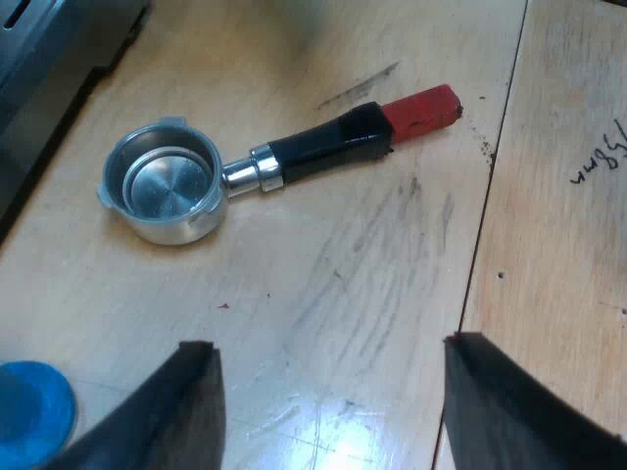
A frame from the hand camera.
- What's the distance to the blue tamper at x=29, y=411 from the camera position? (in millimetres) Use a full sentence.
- The blue tamper at x=29, y=411 has a depth from the camera of 256 millimetres.
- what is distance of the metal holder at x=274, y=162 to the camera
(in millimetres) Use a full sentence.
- The metal holder at x=274, y=162 appears at a camera distance of 327 millimetres.
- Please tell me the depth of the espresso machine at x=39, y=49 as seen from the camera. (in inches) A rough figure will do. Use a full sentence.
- Seen from the camera, the espresso machine at x=39, y=49 lies at a depth of 12 inches.
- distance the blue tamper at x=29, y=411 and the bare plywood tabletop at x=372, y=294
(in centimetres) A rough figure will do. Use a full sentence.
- The distance of the blue tamper at x=29, y=411 from the bare plywood tabletop at x=372, y=294 is about 17 centimetres.
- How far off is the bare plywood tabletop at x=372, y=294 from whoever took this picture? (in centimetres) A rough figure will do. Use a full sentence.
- The z-distance from the camera to the bare plywood tabletop at x=372, y=294 is 32 centimetres.
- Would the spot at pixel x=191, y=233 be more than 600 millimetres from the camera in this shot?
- nope
